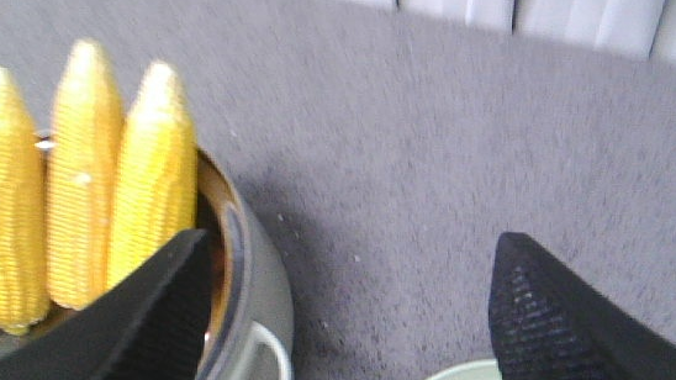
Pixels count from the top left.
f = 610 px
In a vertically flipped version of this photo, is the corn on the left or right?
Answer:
left
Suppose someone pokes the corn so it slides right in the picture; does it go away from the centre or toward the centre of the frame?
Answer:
toward the centre
